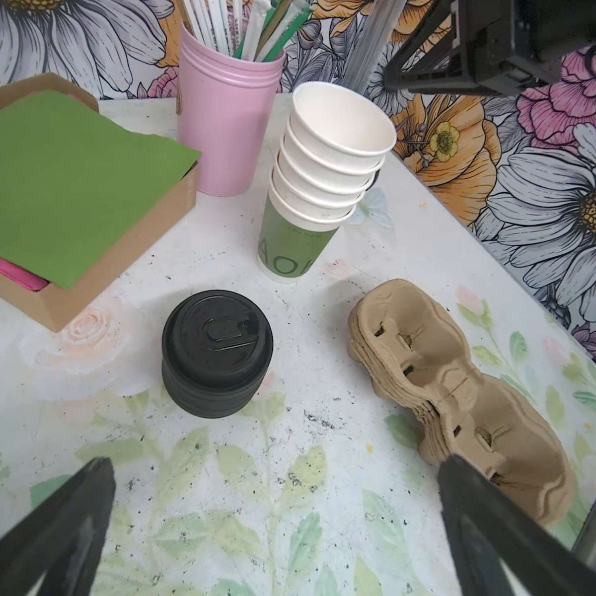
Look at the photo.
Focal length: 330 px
Is the fingertip distance to the round black plastic sip lid shorter than 8 centimeters?
Answer:
No.
